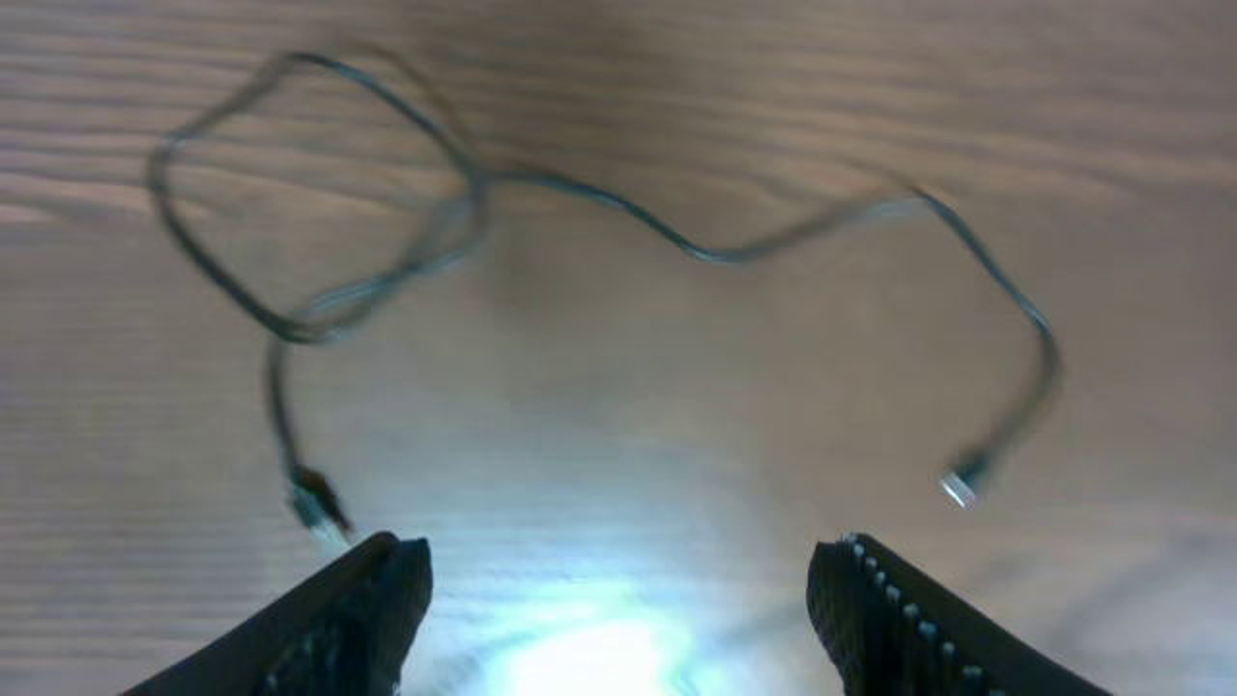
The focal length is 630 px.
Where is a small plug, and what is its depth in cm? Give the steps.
Position in the image: (963, 480)
Opposite edges: (952, 495), (989, 454)
Apparent size = √((989 - 952)² + (495 - 454)²) = 55 px
Real size ≈ 2.8 cm
Depth = focal length · real size / apparent size = 630 · 2.8 / 55 = 32.1 cm
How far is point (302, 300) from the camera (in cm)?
26.7
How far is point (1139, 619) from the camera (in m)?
0.315
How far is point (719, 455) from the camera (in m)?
0.289
